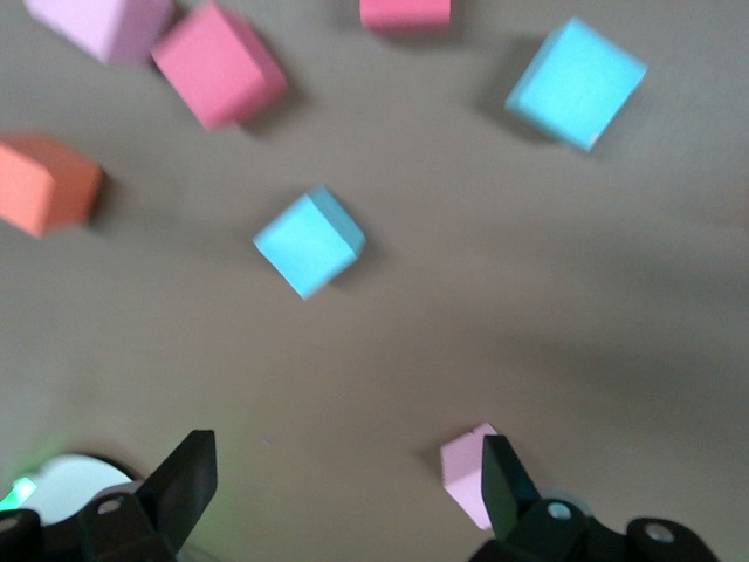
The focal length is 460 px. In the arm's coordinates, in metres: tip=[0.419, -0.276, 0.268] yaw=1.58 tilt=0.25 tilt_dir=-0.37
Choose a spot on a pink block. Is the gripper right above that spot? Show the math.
Pink block: at (115, 29)
Where the gripper would land: (393, 260)
Offset right in the picture ≈ -0.194 m
Offset up in the picture ≈ 0.187 m
Picture right, in the arm's axes = (cos(yaw), sin(yaw)) = (cos(1.58), sin(1.58)) = (-0.009, 1.000)
Picture up, in the arm's axes = (-sin(yaw), cos(yaw)) = (-1.000, -0.009)
Move = offset right × picture right + offset up × picture up = -0.194 × (-0.009, 1.000) + 0.187 × (-1.000, -0.009) = (-0.185, -0.196) m
Target = tip + move = (0.419, -0.276) + (-0.185, -0.196) = (0.234, -0.472) m
Length of the move = √((-0.185)² + (-0.196)²) = 0.270 m
Lined up (within 0.02 m)? 0.270 ≥ 0.02, so no
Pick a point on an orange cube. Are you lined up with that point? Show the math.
Orange cube: at (50, 184)
Where the gripper would land: (393, 260)
Offset right in the picture ≈ -0.277 m
Offset up in the picture ≈ 0.080 m
Picture right, in the arm's axes = (cos(yaw), sin(yaw)) = (cos(1.58), sin(1.58)) = (-0.009, 1.000)
Picture up, in the arm's axes = (-sin(yaw), cos(yaw)) = (-1.000, -0.009)
Move = offset right × picture right + offset up × picture up = -0.277 × (-0.009, 1.000) + 0.080 × (-1.000, -0.009) = (-0.078, -0.278) m
Target = tip + move = (0.419, -0.276) + (-0.078, -0.278) = (0.341, -0.554) m
Length of the move = √((-0.078)² + (-0.278)²) = 0.289 m
Lined up (within 0.02 m)? 0.289 ≥ 0.02, so no
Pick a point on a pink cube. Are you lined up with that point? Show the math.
Pink cube: at (214, 59)
Where the gripper would land: (393, 260)
Offset right in the picture ≈ -0.121 m
Offset up in the picture ≈ 0.165 m
Picture right, in the arm's axes = (cos(yaw), sin(yaw)) = (cos(1.58), sin(1.58)) = (-0.009, 1.000)
Picture up, in the arm's axes = (-sin(yaw), cos(yaw)) = (-1.000, -0.009)
Move = offset right × picture right + offset up × picture up = -0.121 × (-0.009, 1.000) + 0.165 × (-1.000, -0.009) = (-0.164, -0.122) m
Target = tip + move = (0.419, -0.276) + (-0.164, -0.122) = (0.255, -0.398) m
Length of the move = √((-0.164)² + (-0.122)²) = 0.204 m
Lined up (within 0.02 m)? 0.204 ≥ 0.02, so no
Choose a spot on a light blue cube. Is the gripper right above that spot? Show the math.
Light blue cube: at (578, 81)
Where the gripper would land: (393, 260)
Offset right in the picture ≈ 0.130 m
Offset up in the picture ≈ 0.143 m
Picture right, in the arm's axes = (cos(yaw), sin(yaw)) = (cos(1.58), sin(1.58)) = (-0.009, 1.000)
Picture up, in the arm's axes = (-sin(yaw), cos(yaw)) = (-1.000, -0.009)
Move = offset right × picture right + offset up × picture up = 0.130 × (-0.009, 1.000) + 0.143 × (-1.000, -0.009) = (-0.144, 0.129) m
Target = tip + move = (0.419, -0.276) + (-0.144, 0.129) = (0.275, -0.147) m
Length of the move = √((-0.144)² + 0.129²) = 0.193 m
Lined up (within 0.02 m)? 0.193 ≥ 0.02, so no
